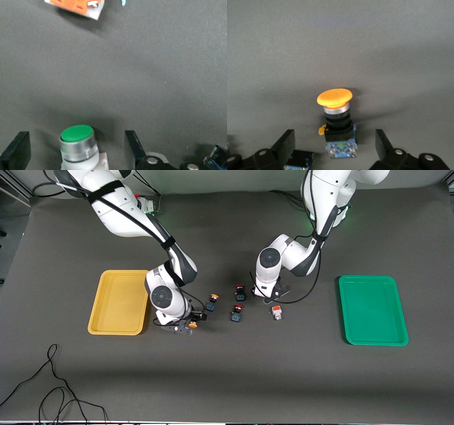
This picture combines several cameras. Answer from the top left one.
how should the end effector move to reach the green button located at column 80, row 159, relative to itself
0.1 inches right, then 0.0 inches down, then 0.6 inches back
